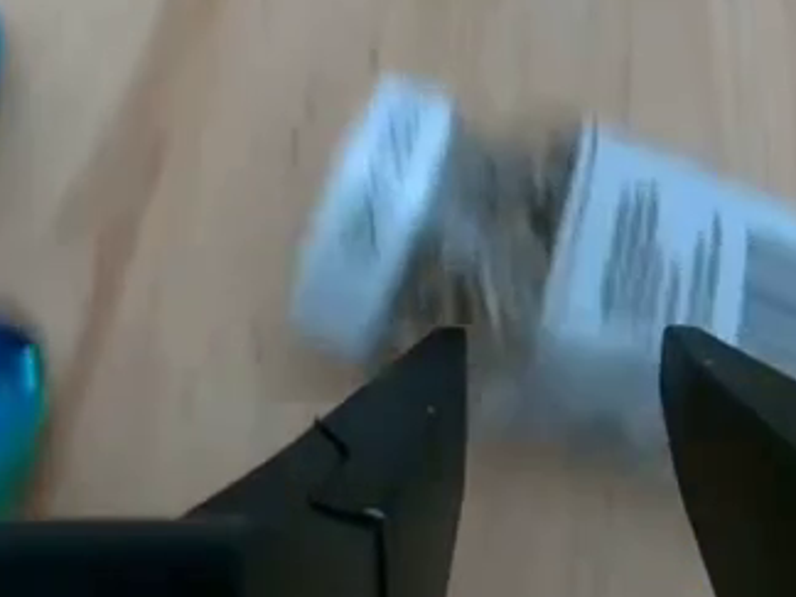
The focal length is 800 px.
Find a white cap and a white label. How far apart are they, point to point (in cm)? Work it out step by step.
White cap: pixel (386, 178), depth ≈ 11.3 cm
White label: pixel (686, 251), depth ≈ 11.9 cm
Gap in the image plane ≈ 4.5 cm
Depth gap = 11.9 - 11.3 = 0.6 cm
Straight-line distance = sqrt(gap in the image plane^2 + depth gap^2) = sqrt(4.5^2 + 0.6^2) = 4.5 cm
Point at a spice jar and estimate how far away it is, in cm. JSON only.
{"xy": [556, 237], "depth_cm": 11.3}
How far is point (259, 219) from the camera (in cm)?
14.7
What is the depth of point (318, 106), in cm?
16.1
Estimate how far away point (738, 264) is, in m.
0.121
